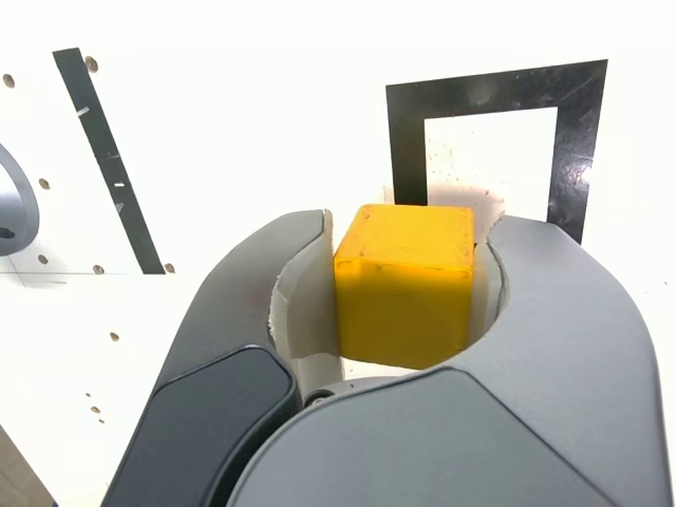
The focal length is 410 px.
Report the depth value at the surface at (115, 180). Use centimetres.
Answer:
~27.0 centimetres.
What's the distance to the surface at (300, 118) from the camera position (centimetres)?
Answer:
~22.2 centimetres.
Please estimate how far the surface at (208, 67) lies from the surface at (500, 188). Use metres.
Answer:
~0.168 metres.
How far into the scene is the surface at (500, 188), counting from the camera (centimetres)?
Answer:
~21.4 centimetres.
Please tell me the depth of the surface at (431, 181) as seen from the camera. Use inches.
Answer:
~8.7 inches.
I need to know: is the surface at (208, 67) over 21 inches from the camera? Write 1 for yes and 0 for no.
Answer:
0
